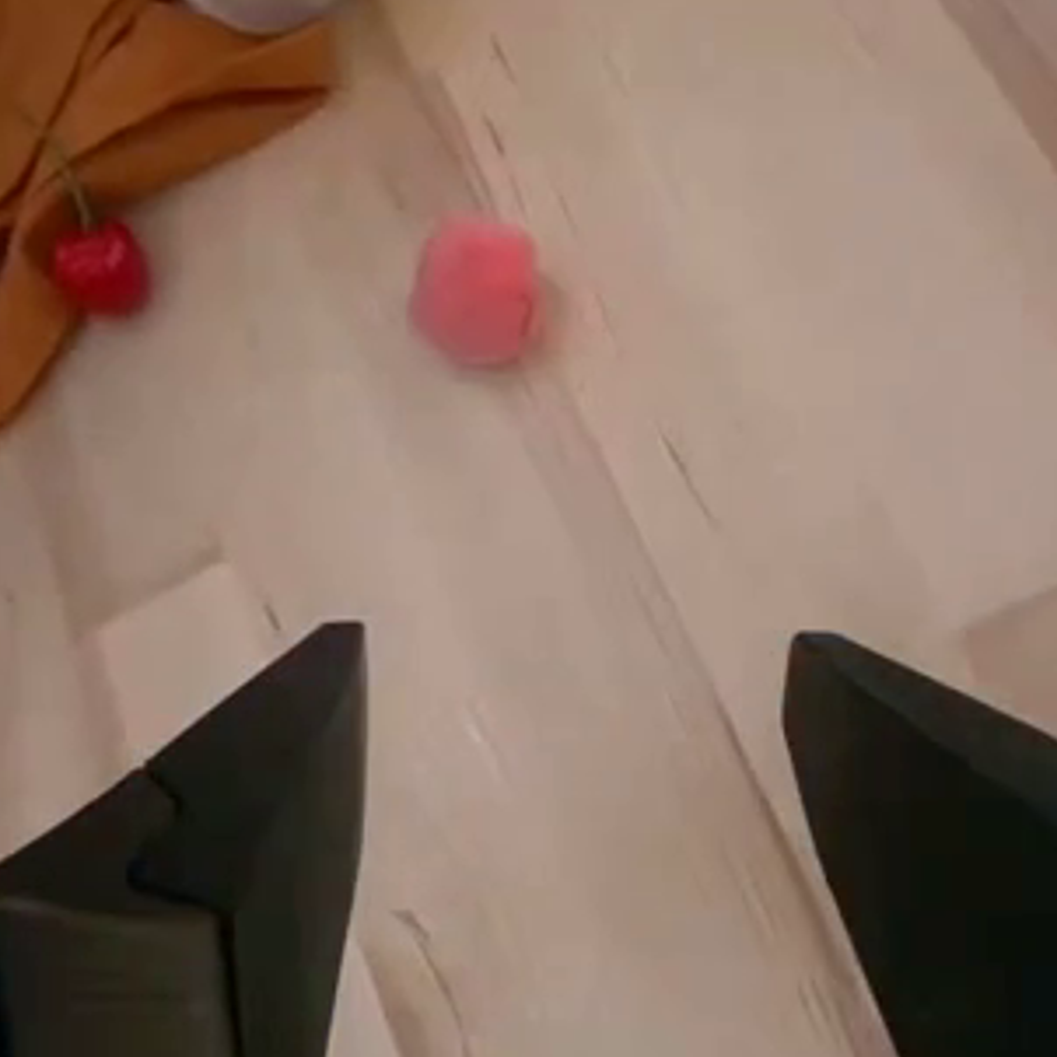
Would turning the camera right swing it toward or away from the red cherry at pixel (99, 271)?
away from
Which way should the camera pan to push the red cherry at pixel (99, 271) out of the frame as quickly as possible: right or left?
right
